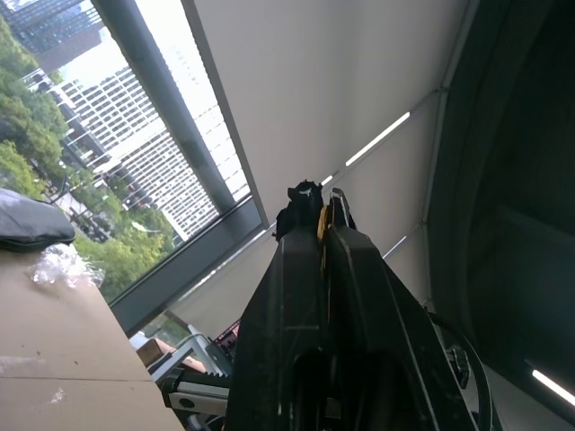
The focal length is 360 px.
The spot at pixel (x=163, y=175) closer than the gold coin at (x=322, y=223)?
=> no
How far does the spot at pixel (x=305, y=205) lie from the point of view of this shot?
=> Maybe 10.9 cm.
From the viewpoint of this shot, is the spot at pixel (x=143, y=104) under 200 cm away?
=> yes
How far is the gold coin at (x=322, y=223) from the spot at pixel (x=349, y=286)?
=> That's roughly 3.5 cm.
